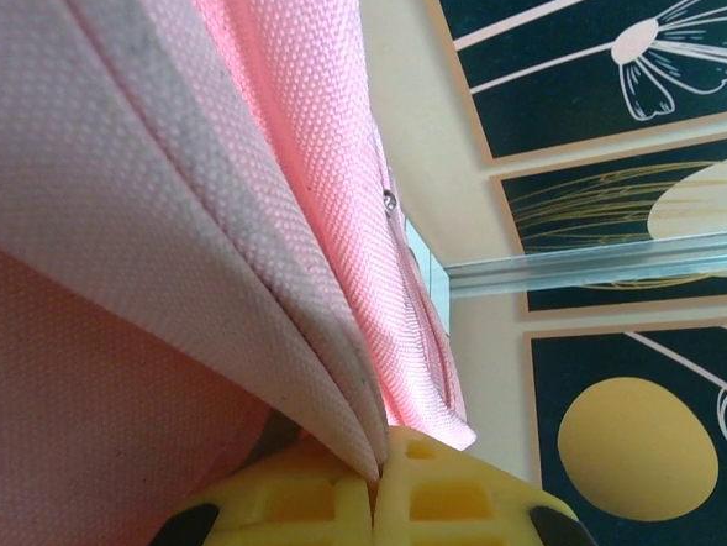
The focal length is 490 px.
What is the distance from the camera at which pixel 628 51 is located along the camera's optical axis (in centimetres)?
40.0

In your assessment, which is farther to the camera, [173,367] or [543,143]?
[543,143]

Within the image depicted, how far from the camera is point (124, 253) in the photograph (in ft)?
0.187

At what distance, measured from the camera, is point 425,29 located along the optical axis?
39.0 cm

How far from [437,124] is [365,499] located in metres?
0.465

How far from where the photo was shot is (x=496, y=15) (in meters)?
0.378

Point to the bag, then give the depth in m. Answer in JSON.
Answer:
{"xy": [215, 224], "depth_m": 0.060}

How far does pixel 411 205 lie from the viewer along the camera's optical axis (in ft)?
2.081

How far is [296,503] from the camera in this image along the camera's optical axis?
7.0cm

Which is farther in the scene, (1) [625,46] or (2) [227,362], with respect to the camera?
(1) [625,46]

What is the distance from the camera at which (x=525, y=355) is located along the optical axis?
2.388ft

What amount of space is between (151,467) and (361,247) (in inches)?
2.05

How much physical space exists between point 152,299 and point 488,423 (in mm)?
714

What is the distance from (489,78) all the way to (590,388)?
0.459 meters

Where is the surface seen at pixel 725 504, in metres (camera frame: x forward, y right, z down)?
(0.572, 0.427, 0.273)

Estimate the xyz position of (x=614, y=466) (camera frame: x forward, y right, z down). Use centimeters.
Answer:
(63.0, 32.6, 25.1)

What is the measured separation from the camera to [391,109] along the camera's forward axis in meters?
0.468

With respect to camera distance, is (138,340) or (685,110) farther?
(685,110)
